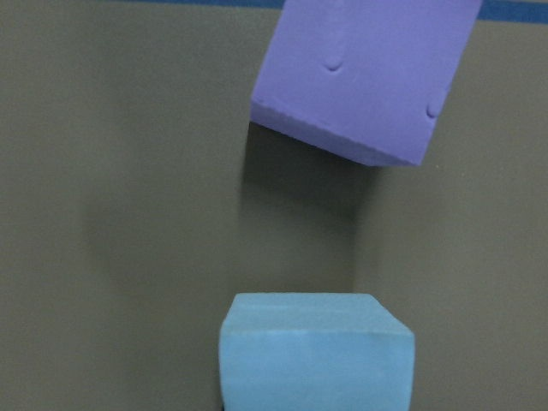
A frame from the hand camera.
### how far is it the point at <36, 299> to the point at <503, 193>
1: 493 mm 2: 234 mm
2

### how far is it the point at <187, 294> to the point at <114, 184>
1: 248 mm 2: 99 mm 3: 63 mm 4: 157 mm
3

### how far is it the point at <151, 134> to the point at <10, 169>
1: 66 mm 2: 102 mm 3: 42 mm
1

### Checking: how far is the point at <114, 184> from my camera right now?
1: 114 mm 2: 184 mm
2

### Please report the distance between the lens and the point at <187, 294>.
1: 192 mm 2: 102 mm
1

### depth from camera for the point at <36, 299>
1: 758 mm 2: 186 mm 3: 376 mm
2

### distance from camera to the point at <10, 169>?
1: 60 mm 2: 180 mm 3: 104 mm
2

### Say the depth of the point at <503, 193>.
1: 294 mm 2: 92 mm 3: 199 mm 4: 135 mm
3

